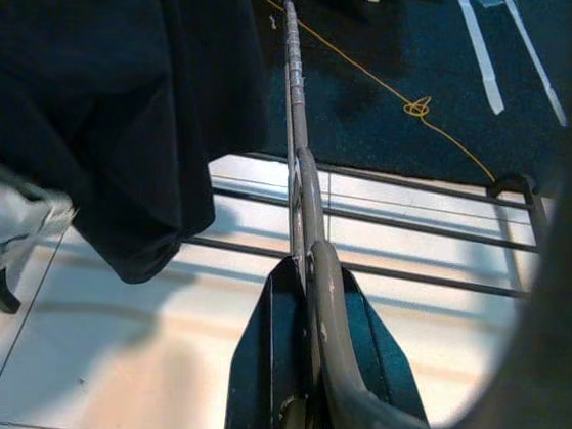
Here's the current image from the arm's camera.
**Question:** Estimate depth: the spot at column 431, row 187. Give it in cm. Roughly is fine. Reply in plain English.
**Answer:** The spot at column 431, row 187 is at a depth of 101 centimeters.

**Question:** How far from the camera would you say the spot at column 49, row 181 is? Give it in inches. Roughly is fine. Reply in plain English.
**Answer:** The depth of the spot at column 49, row 181 is 11 inches.

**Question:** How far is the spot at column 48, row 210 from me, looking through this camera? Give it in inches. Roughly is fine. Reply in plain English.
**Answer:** In this image, the depth of the spot at column 48, row 210 is roughly 11 inches.

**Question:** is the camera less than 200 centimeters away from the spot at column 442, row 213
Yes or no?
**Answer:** Yes

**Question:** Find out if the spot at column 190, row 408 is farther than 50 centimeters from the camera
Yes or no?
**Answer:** Yes

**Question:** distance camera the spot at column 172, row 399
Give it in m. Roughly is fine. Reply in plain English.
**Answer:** The range from the camera to the spot at column 172, row 399 is 0.71 meters.

